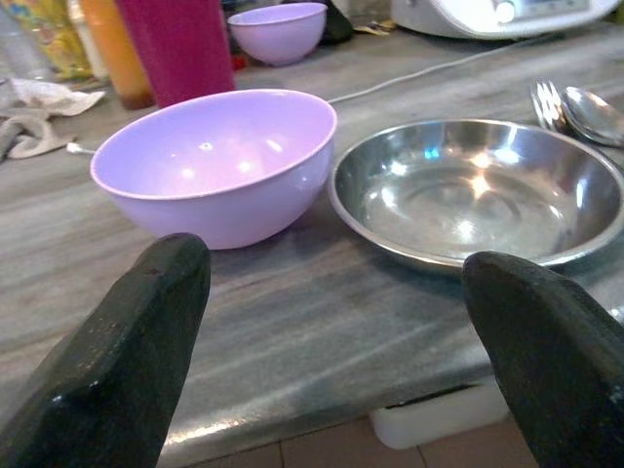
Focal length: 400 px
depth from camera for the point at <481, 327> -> Roughly 3.7 inches.
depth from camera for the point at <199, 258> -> Roughly 3.6 inches.
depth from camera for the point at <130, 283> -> Roughly 2.8 inches.
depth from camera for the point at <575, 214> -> Roughly 8.6 inches.
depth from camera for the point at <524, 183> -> Roughly 9.8 inches.
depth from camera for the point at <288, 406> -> Roughly 6.5 inches.
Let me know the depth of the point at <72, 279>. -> Roughly 9.7 inches.
